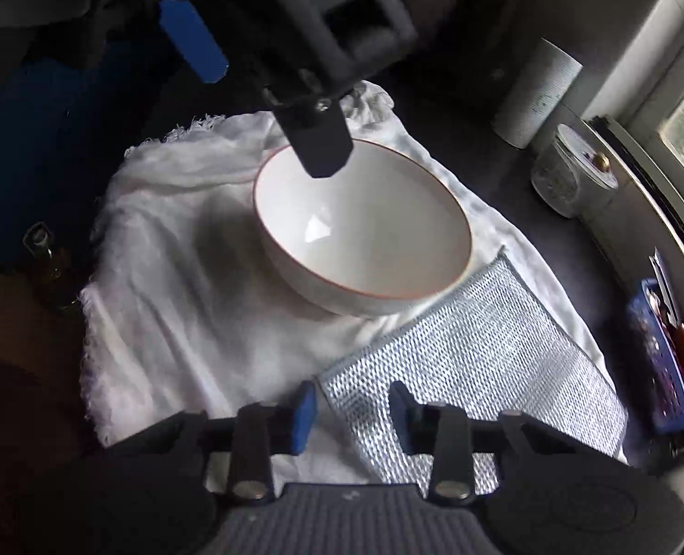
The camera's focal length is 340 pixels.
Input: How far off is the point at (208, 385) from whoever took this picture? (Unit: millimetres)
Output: 154 millimetres
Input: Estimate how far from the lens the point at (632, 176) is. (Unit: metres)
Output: 0.32 metres
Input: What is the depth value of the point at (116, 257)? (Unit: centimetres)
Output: 18 centimetres
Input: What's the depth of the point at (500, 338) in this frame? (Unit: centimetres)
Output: 23 centimetres
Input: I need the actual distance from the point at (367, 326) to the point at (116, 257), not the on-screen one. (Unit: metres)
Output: 0.16 metres
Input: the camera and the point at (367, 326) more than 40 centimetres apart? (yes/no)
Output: No
